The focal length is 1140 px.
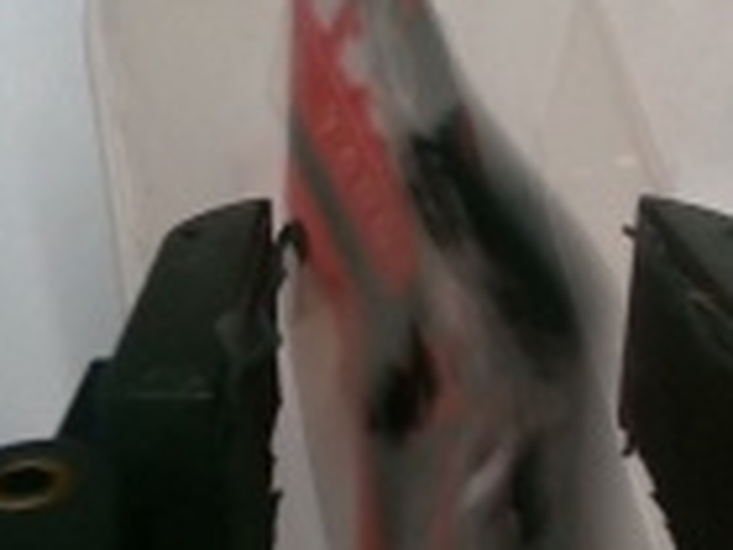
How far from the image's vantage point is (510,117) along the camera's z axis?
0.194 m

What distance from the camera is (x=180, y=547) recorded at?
0.076 metres

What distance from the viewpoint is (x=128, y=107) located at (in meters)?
0.126

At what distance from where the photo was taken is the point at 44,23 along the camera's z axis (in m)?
0.231

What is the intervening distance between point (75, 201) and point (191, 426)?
0.149 metres

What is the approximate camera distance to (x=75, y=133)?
220 millimetres

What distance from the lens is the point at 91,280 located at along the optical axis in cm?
20.9

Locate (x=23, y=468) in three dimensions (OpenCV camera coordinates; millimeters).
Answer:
(-21, 12, 71)

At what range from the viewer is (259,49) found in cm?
15.5

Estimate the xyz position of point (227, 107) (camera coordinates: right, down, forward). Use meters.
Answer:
(-0.019, -0.023, 0.156)

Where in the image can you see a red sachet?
[431,364]

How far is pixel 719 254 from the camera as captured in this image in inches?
3.60
